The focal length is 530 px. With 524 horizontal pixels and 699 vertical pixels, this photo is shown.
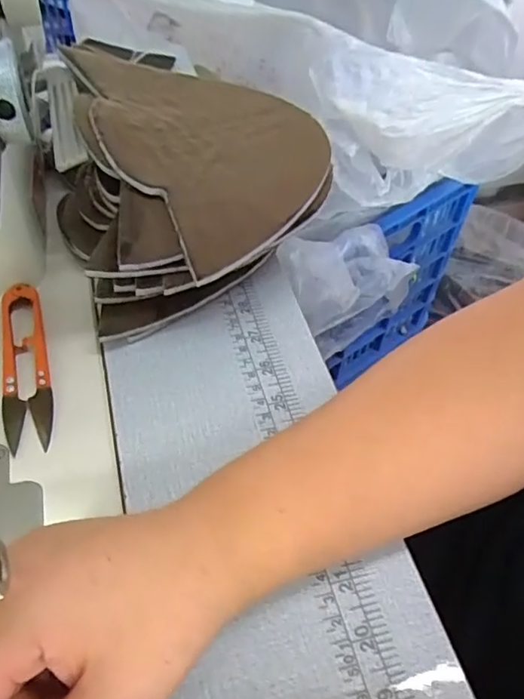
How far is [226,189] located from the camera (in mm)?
323

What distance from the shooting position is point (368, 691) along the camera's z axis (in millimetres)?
198

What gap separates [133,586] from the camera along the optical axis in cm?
15.9

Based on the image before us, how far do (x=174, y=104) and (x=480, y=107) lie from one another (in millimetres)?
316

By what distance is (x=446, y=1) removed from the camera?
2.383ft

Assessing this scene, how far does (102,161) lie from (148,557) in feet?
0.760

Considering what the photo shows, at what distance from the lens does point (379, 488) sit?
8.07 inches

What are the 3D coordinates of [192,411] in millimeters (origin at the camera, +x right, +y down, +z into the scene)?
(-38, 35, 284)

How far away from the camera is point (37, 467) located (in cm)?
25.5

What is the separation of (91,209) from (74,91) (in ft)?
0.244

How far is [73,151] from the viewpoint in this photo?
31.4cm

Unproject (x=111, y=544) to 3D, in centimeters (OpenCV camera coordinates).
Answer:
(-5.0, 6.6, 16.8)

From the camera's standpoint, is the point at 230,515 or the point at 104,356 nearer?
the point at 230,515

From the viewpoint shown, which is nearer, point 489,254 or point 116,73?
point 116,73

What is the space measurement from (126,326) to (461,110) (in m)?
0.410

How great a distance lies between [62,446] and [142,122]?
20.9cm

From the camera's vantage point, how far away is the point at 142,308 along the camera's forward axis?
313mm

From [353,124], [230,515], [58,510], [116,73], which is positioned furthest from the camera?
[353,124]

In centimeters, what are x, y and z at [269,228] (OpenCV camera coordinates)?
(0.3, -6.6, 30.9)

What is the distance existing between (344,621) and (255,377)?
139mm

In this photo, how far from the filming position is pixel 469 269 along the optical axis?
1.191 m

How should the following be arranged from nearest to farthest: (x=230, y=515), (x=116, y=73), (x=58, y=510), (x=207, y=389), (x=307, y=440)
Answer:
(x=230, y=515)
(x=307, y=440)
(x=58, y=510)
(x=207, y=389)
(x=116, y=73)
